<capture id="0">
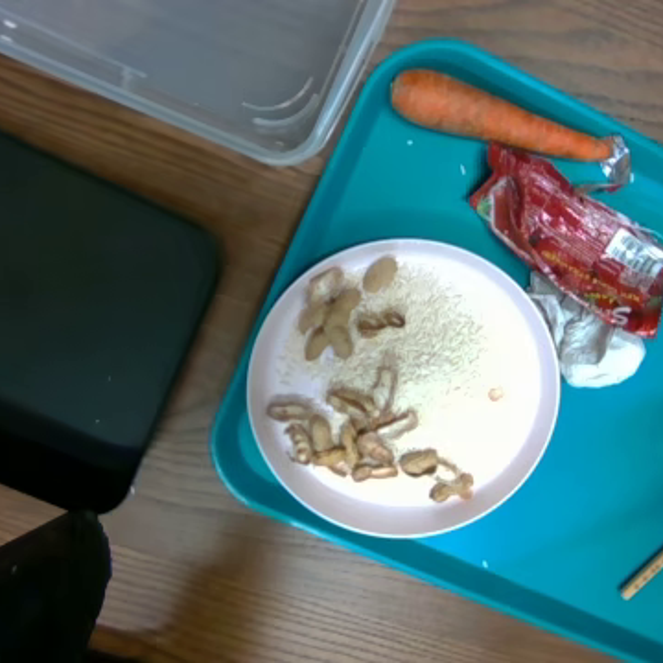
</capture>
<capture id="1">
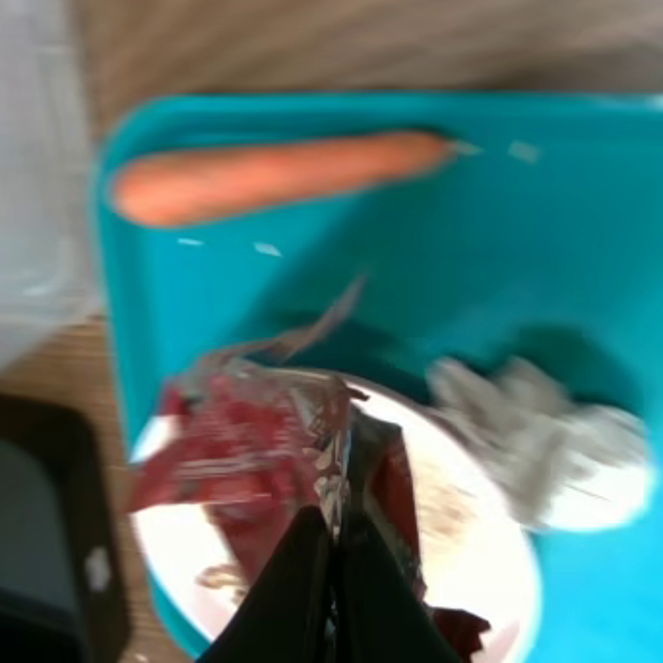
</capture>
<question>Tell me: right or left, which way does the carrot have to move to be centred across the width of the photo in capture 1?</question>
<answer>right</answer>
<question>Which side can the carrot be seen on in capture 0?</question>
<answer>right</answer>
